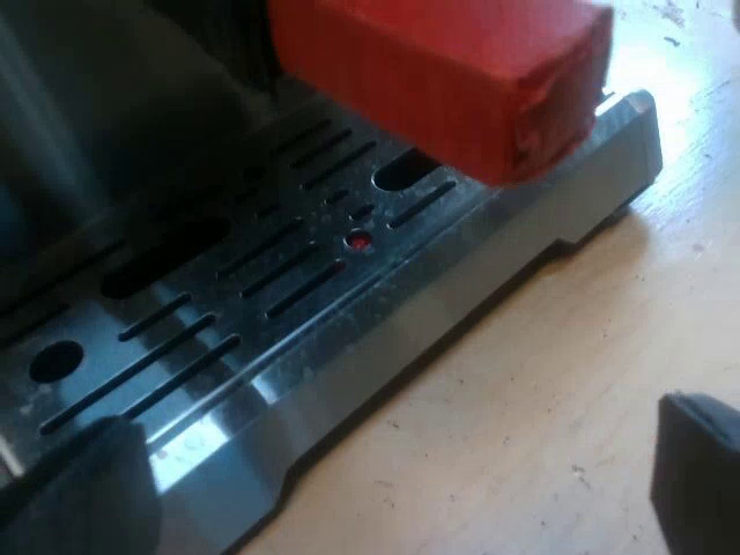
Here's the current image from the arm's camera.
[request] Checking: how far is the surface at (362,213) from my camera right now (inches)?
[reply] 11
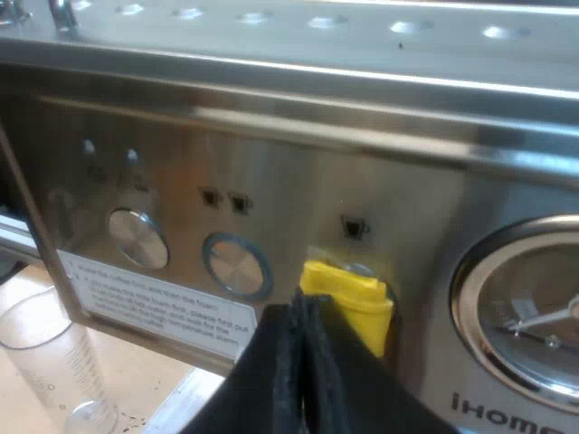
[request] Checking: how far is the surface at (113,416) from my camera right now (inches)?
[reply] 17
